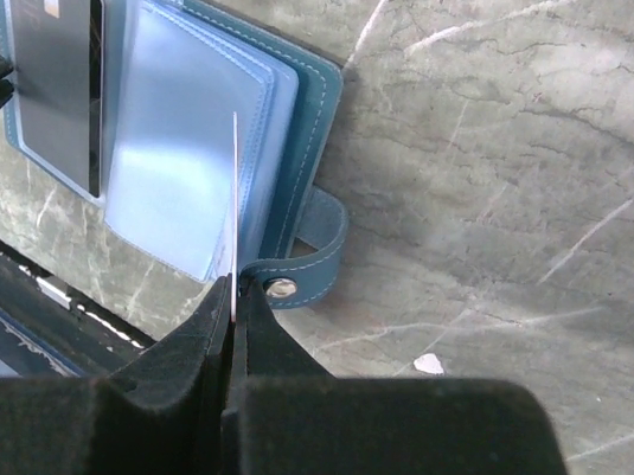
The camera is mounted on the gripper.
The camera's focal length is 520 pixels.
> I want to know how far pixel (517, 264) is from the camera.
6 in
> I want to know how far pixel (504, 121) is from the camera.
5 in
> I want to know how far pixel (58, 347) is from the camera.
13 in
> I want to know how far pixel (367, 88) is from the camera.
6 in
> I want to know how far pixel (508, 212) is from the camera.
6 in
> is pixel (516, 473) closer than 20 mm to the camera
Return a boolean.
false
